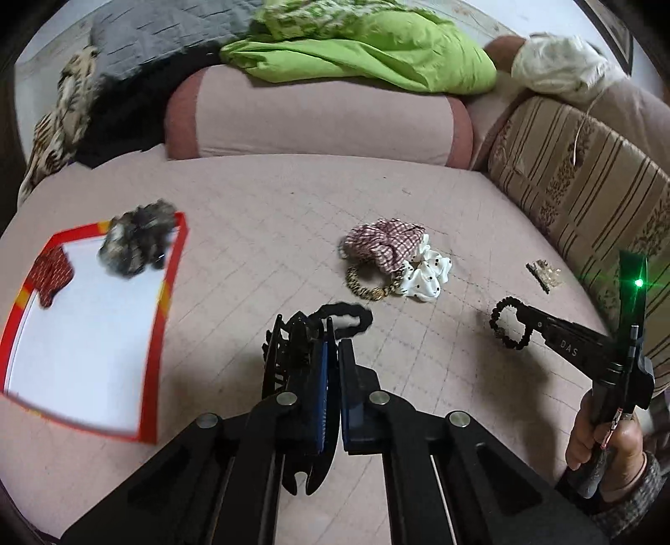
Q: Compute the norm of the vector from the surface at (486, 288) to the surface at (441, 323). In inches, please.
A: 4.3 inches
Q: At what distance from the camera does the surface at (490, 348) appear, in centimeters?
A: 24.8 centimeters
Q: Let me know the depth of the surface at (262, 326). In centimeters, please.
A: 23.4 centimeters
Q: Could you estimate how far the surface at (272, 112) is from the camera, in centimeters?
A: 46.0 centimeters
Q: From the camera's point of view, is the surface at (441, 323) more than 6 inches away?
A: yes
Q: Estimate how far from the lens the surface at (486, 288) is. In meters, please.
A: 0.310 meters
